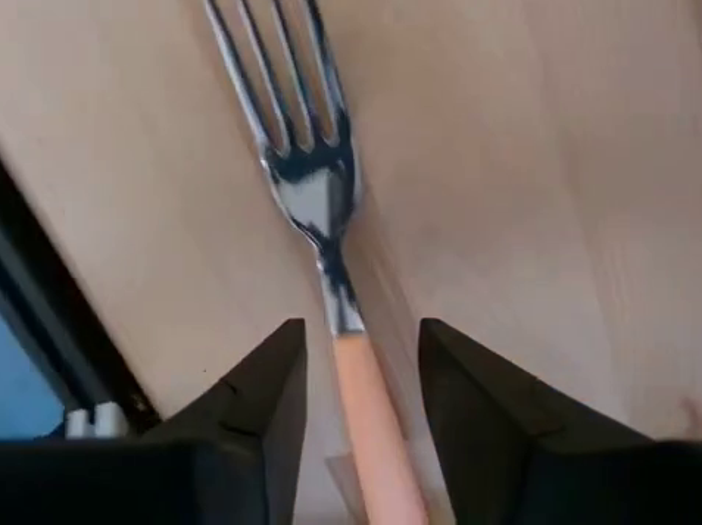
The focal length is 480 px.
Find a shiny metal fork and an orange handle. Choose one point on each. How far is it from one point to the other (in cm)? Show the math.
Shiny metal fork: at (312, 169), depth ≈ 11.8 cm
Orange handle: at (393, 502), depth ≈ 13.5 cm
Difference across the image ≈ 9.4 cm
Depth difference = 13.5 - 11.8 = 1.7 cm
Distance = √(difference across the image² + depth difference²) = √(9.4² + 1.7²) = 9.6 cm
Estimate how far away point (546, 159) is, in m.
0.113
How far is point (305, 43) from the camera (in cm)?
11.2
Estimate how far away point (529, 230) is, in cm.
11.9
